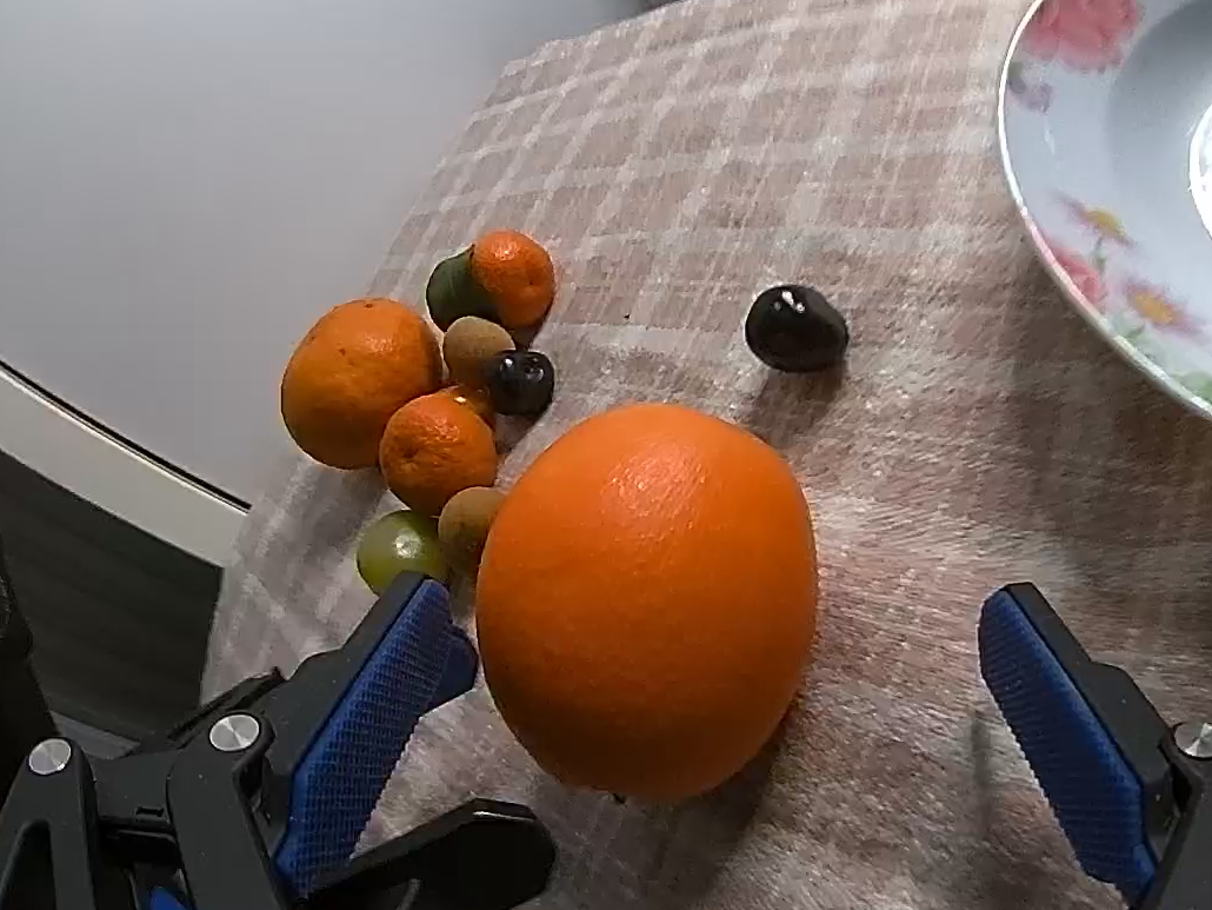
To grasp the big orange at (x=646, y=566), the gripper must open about 5.9 cm.
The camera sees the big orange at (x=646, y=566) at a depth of 11.0 cm.
